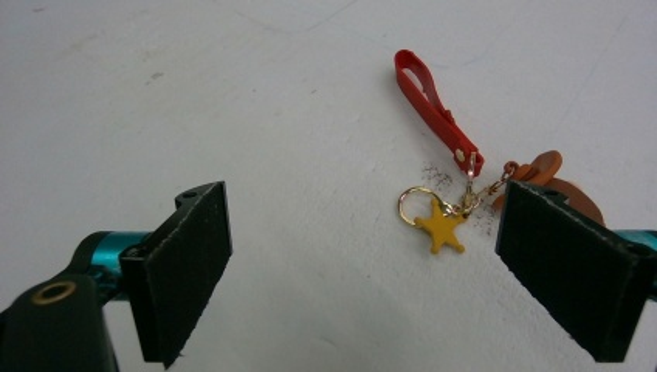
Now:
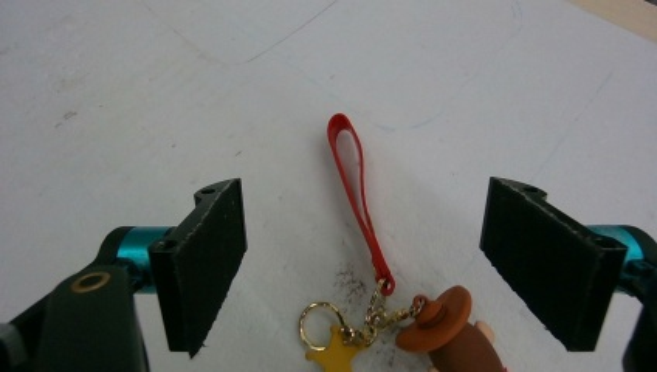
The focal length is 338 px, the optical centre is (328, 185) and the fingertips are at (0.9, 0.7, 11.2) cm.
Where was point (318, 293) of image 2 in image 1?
[409, 184]
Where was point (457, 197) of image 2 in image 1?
[516, 109]
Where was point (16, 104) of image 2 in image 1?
[108, 72]
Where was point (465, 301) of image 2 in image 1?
[554, 156]
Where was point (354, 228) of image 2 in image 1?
[429, 136]
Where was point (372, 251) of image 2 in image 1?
[455, 138]
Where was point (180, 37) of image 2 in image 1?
[245, 17]
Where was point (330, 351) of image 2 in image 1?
[435, 219]
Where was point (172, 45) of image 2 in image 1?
[239, 23]
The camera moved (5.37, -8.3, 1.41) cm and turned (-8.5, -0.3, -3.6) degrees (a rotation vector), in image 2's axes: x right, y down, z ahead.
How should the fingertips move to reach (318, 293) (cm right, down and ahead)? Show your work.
Match in image 1: (409, 184)
Lens distortion: small
With the camera's turn undone = (409, 184) rotated by (8.5, 0.3, 3.6) degrees = (413, 139)
Parallax in y = 139 − 293 = -154 px
Pixels from centre = 139 − 185 = -46 px
Depth = (focal length × move down − pixels from centre × move ahead) / parallax = (338 × (-8.3) − (-46) × 1.41) / (-154) = (-2805.4 − (-64.86)) / (-154) = -2740.54 / (-154) = 17.8 cm
Right of the camera = (x − centre x) × depth / focal length = (318 − 328) × 17.8 / 338 = -0.5 cm
Down from the camera = (y − centre y) × depth / focal length = (293 − 185) × 17.8 / 338 = 5.7 cm
Offset = (right, down, depth) − fingertips = (-0.5, 5.7, 17.8) − (0.9, 0.7, 11.2) = (-1.4, 5.0, 6.6) cm
If I closed now, would that point be between the fingertips? no
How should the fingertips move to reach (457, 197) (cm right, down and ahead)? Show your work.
Match in image 1: (516, 109)
Lens distortion: small
With the camera's turn undone = (516, 109) rotated by (8.5, 0.3, 3.6) degrees = (533, 67)
Parallax in y = 67 − 197 = -130 px
Pixels from centre = 67 − 185 = -118 px
Depth = (focal length × move down − pixels from centre × move ahead) / parallax = (338 × (-8.3) − (-118) × 1.41) / (-130) = (-2805.4 − (-166.38)) / (-130) = -2639.02 / (-130) = 20.3 cm
Right of the camera = (x − centre x) × depth / focal length = (457 − 328) × 20.3 / 338 = 7.7 cm
Down from the camera = (y − centre y) × depth / focal length = (197 − 185) × 20.3 / 338 = 0.7 cm
Offset = (right, down, depth) − fingertips = (7.7, 0.7, 20.3) − (0.9, 0.7, 11.2) = (6.8, 0.0, 9.1) cm
If I closed now, would that point be between the fingertips? no
